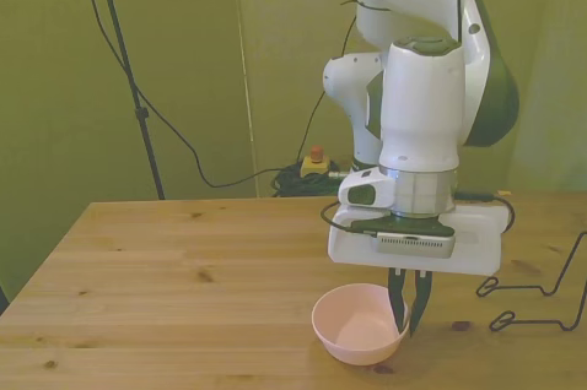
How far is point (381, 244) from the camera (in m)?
0.568
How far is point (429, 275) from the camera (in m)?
0.575
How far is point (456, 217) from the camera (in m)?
0.535
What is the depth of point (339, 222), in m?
0.564
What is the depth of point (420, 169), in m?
0.500
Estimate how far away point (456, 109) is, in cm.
48.5
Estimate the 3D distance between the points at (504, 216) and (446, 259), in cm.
7.8
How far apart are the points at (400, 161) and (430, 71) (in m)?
0.092
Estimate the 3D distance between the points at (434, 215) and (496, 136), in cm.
13.7
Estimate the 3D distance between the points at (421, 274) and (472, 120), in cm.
18.7
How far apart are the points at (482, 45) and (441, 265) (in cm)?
27.3
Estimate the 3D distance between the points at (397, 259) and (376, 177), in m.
0.101
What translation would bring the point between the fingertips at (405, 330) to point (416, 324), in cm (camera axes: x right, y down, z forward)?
1.0, -1.1, -1.9
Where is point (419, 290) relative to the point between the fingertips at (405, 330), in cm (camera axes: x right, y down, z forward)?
0.9, -5.6, -3.7
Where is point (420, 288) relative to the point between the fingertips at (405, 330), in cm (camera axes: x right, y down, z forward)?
1.0, -5.8, -3.8
